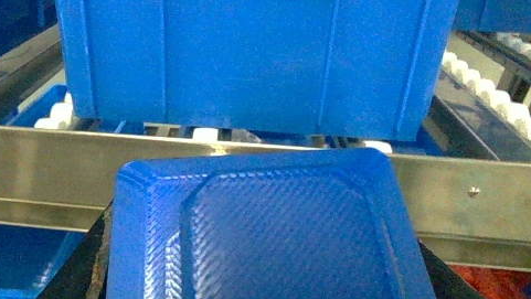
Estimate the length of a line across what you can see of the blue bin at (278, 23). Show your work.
Actual size ≈ 30.6 cm
Edge pixels: (59, 9), (447, 35)
Size in pixels = √((447 - 59)² + (35 - 9)²) = 389 px
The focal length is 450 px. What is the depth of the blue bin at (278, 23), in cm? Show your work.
Depth = focal length · actual size / size in pixels = 450 · 30.6 / 389 = 35.4 cm
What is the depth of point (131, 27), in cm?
36.2
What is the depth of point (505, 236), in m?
0.34
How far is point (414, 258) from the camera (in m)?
0.07
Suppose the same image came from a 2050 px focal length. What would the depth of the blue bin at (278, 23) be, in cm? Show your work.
Depth = focal length · actual size / size in pixels = 2050 · 30.6 / 389 = 161.3 cm
